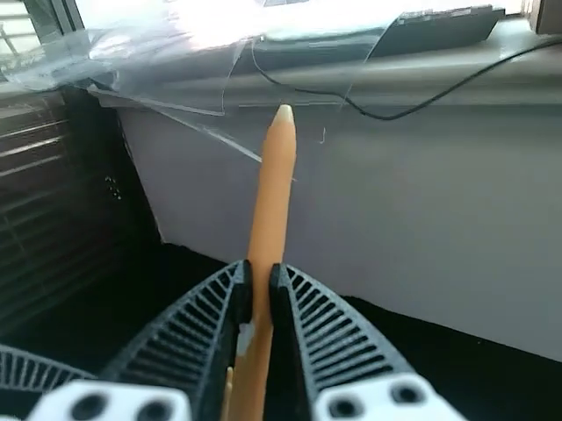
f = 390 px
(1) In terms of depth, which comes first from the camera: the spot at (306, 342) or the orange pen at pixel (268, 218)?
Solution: The spot at (306, 342)
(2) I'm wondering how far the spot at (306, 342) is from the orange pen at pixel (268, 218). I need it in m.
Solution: 0.058 metres
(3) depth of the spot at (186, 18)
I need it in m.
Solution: 0.364 metres
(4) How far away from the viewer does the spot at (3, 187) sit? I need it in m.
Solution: 0.489 metres
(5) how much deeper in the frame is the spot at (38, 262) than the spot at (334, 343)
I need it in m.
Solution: 0.449 metres
